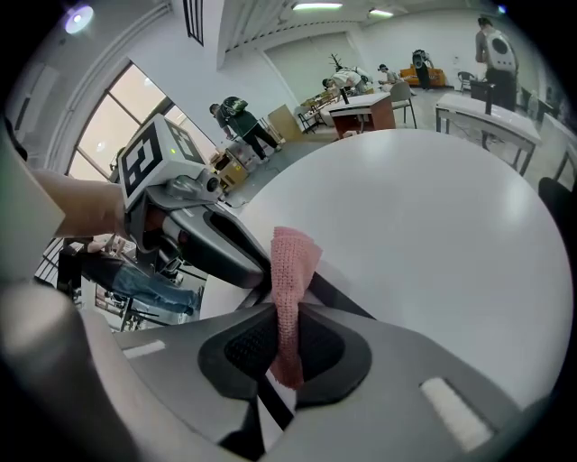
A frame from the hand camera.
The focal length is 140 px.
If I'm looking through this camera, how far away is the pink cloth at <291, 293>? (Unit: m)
0.10 metres
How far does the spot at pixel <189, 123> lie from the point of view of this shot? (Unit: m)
2.34 metres
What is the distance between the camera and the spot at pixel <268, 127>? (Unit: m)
2.94 metres
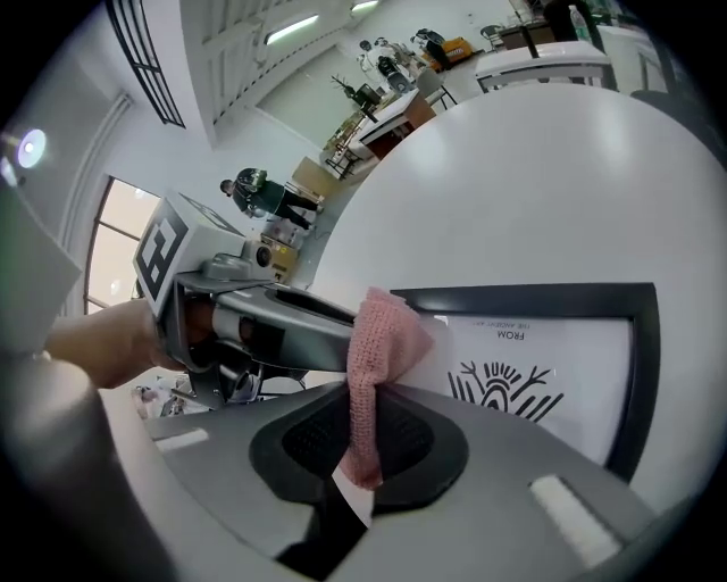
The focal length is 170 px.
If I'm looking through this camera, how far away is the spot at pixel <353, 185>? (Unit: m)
2.44 metres
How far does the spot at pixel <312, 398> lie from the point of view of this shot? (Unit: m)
0.08 metres
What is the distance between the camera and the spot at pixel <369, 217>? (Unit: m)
0.21 metres
